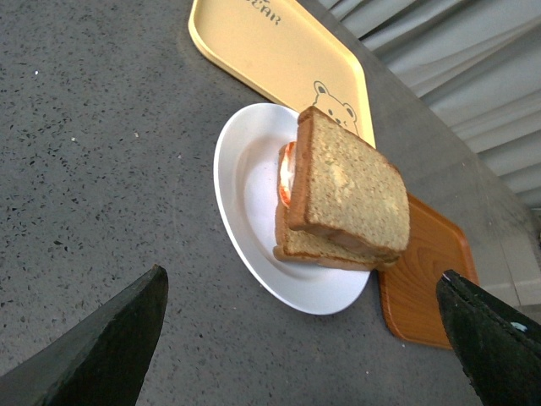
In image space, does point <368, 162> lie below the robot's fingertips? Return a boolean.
False

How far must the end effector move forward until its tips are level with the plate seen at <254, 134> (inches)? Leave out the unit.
8.7

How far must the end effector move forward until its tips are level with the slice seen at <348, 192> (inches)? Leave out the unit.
7.2

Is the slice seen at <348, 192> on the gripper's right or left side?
right

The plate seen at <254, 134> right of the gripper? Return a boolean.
False

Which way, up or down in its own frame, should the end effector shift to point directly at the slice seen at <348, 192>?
down

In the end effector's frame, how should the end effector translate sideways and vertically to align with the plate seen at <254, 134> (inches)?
0.9 to the left; 1.1 down

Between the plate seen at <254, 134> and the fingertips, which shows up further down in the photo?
The fingertips

